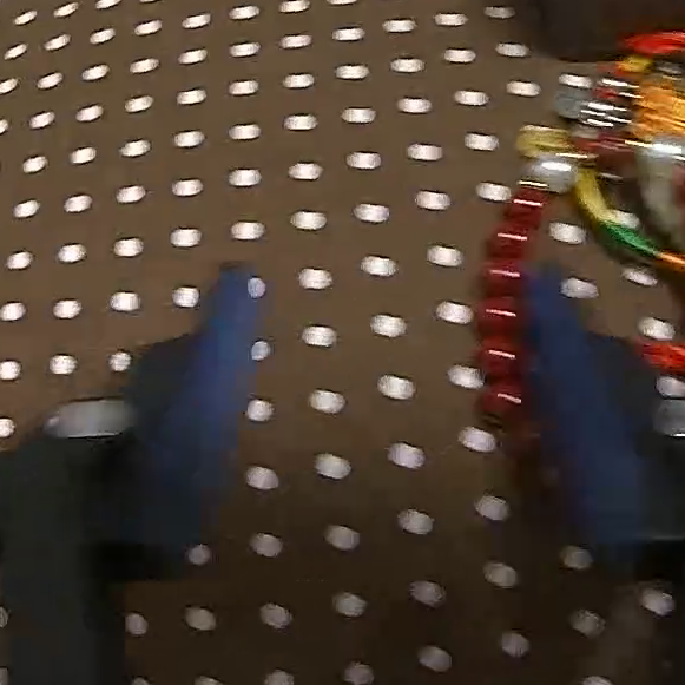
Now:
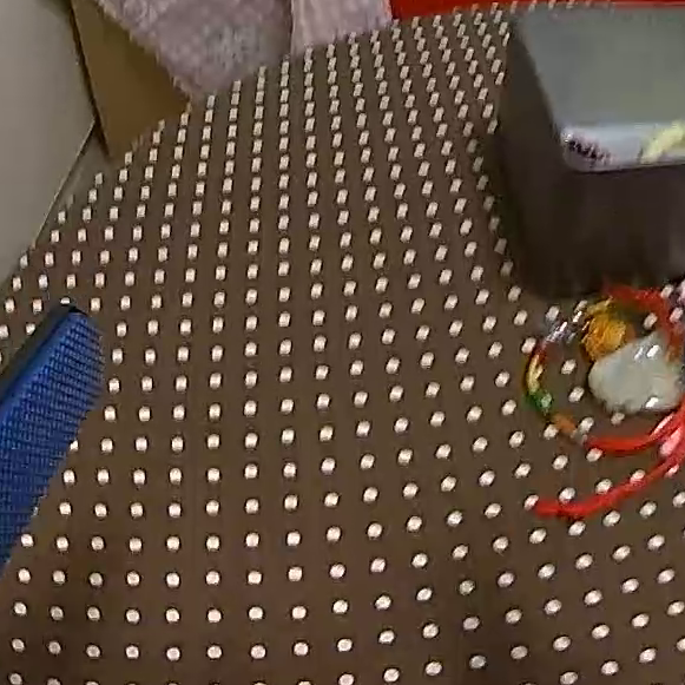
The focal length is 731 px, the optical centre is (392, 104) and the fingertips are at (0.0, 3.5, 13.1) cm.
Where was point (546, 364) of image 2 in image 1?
[574, 148]
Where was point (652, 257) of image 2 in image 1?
out of view
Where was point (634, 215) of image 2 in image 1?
out of view
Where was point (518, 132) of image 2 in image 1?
out of view
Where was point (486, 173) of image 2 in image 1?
out of view
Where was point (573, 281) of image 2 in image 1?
[602, 36]
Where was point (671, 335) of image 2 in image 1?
out of view
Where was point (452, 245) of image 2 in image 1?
out of view
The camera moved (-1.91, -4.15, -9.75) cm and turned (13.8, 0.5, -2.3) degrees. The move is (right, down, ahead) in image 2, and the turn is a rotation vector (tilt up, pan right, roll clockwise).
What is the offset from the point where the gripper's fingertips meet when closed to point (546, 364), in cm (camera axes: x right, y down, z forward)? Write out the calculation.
Match in image 1: (574, 148)
Lens distortion: too large to triangulate
Estimated depth ~ 23.3 cm
Right of the camera ~ 5.2 cm
Down from the camera ~ 8.8 cm
From the fingertips = (right, down, depth) - fingertips = (5.2, 8.8, 23.3) - (0.0, 3.5, 13.1) = (5.2, 5.3, 10.2) cm
Between the fingers? no
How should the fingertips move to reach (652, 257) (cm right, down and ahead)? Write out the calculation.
Match in image 1: out of view, so can't triangulate
Estimated depth ~ 24.7 cm
Right of the camera ~ 9.4 cm
Down from the camera ~ 5.5 cm
From the fingertips = (right, down, depth) - fingertips = (9.4, 5.5, 24.7) - (0.0, 3.5, 13.1) = (9.4, 2.0, 11.6) cm
Between the fingers? no
